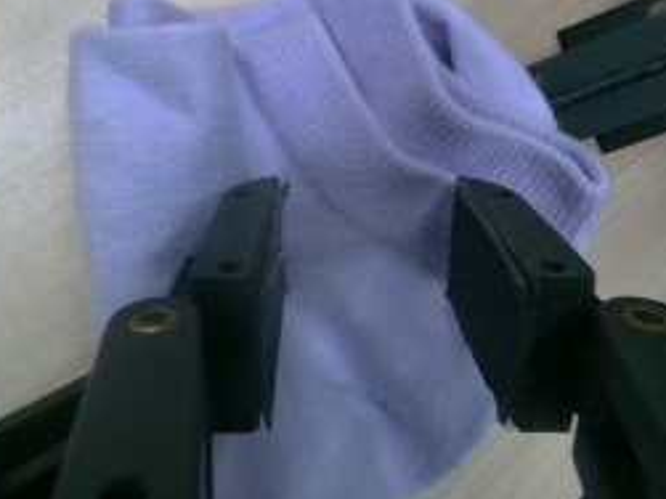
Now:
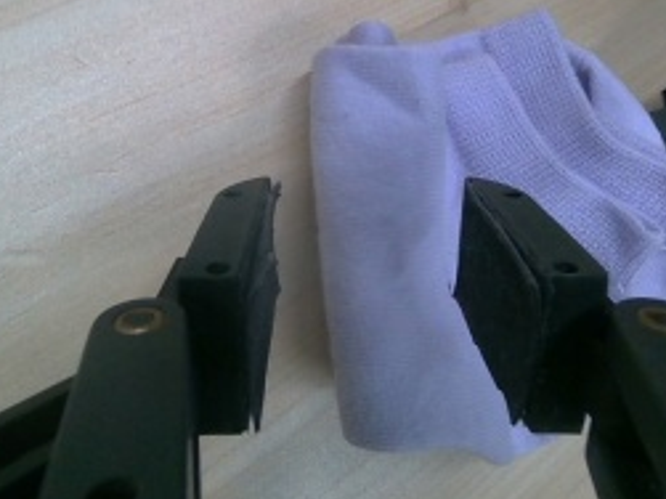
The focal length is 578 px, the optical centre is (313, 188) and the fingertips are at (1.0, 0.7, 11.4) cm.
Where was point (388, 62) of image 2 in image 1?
[145, 48]
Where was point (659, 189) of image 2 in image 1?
[529, 172]
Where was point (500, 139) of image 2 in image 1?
[325, 126]
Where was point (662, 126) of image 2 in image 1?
[547, 83]
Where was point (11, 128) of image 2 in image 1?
out of view
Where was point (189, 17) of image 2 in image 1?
out of view
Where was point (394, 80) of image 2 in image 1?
[155, 72]
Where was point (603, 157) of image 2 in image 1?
[457, 138]
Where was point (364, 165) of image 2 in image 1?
[125, 186]
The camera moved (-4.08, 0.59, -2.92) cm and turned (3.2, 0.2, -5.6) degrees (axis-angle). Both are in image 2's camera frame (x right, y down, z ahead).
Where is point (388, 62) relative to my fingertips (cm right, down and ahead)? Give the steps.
Match in image 1: (145, 48)
Lens distortion: small
Without the rotation = (145, 48) rotated by (-3.2, -0.2, 5.6) degrees = (158, 66)
Disparity in x = 158 − 388 = -230 px
Pixels from centre = 158 − 313 = -155 px
Depth = (focal length × move right − pixels from centre × move ahead) ÷ disparity = (578 × (-4.08) − (-155) × (-2.92)) ÷ (-230) = (-2358.24 − 452.6) ÷ (-230) = -2810.84 ÷ (-230) = 12.2 cm
Right of the camera = (x − centre x) × depth ÷ focal length = (388 − 313) × 12.2 ÷ 578 = 1.6 cm
Down from the camera = (y − centre y) × depth ÷ focal length = (62 − 188) × 12.2 ÷ 578 = -2.7 cm
From the fingertips = (right, down, depth) − fingertips = (1.6, -2.7, 12.2) − (1.0, 0.7, 11.4) = (0.6, -3.4, 0.8) cm
Between the fingers? no
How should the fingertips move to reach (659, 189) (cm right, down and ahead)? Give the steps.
Match in image 1: (529, 172)
Lens distortion: small
Without the rotation = (529, 172) rotated by (-3.2, -0.2, 5.6) degrees = (526, 225)
Disparity in x = 526 − 659 = -133 px
Pixels from centre = 526 − 313 = 213 px
Depth = (focal length × move right − pixels from centre × move ahead) ÷ disparity = (578 × (-4.08) − 213 × (-2.92)) ÷ (-133) = (-2358.24 − (-621.96)) ÷ (-133) = -1736.28 ÷ (-133) = 13.1 cm
Right of the camera = (x − centre x) × depth ÷ focal length = (659 − 313) × 13.1 ÷ 578 = 7.8 cm
Down from the camera = (y − centre y) × depth ÷ focal length = (189 − 188) × 13.1 ÷ 578 = 0.0 cm
From the fingertips = (right, down, depth) − fingertips = (7.8, 0.0, 13.1) − (1.0, 0.7, 11.4) = (6.8, -0.7, 1.7) cm
Between the fingers? no
